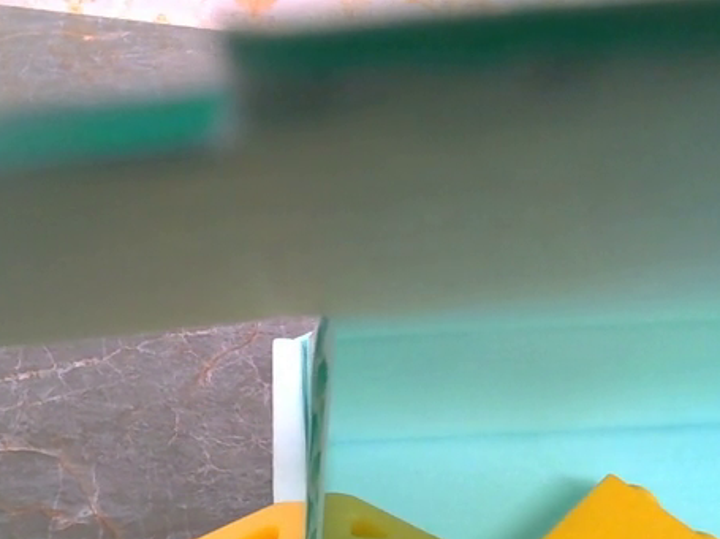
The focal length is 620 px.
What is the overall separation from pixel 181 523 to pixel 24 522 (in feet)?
0.123

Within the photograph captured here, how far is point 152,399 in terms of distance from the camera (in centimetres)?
17.7

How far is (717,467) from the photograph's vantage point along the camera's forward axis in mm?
175

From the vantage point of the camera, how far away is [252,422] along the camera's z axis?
0.576ft

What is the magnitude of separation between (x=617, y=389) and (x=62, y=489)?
146mm

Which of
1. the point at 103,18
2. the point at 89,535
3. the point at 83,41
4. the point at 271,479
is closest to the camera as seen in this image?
the point at 89,535

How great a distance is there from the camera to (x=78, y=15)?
46.7cm

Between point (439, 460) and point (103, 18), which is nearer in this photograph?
point (439, 460)

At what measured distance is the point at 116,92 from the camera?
0.357m

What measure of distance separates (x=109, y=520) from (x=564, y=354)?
0.118m

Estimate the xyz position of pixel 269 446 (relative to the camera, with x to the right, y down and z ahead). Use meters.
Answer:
(-0.025, 0.049, 0.170)

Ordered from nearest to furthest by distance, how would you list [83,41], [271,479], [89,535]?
1. [89,535]
2. [271,479]
3. [83,41]

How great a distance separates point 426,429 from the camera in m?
0.172

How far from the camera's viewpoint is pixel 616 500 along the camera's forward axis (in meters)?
0.142

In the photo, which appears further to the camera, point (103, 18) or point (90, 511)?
point (103, 18)

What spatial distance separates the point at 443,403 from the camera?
16.3cm

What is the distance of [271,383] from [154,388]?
0.035m

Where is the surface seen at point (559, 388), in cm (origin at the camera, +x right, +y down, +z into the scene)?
(5.1, 3.1, 16.5)

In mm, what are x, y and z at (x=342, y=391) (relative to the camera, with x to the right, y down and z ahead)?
(-5, 31, 155)

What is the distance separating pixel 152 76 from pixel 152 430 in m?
0.280

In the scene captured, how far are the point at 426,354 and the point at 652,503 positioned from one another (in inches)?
2.33

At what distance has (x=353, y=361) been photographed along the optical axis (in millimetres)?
148
